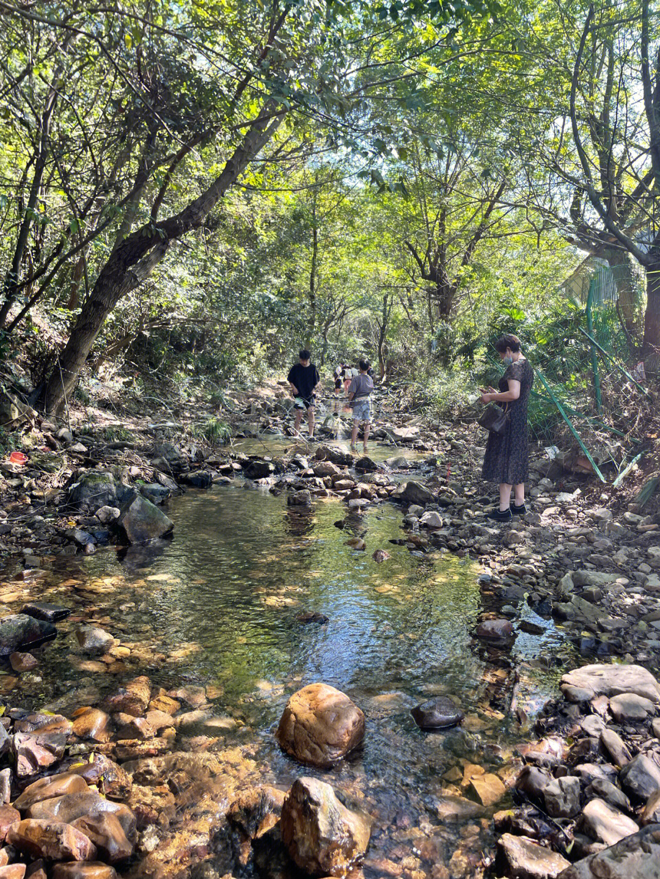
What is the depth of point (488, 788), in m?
2.514
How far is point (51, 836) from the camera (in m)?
2.018
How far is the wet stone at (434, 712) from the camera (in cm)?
299.4
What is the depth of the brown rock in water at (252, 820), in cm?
232.2
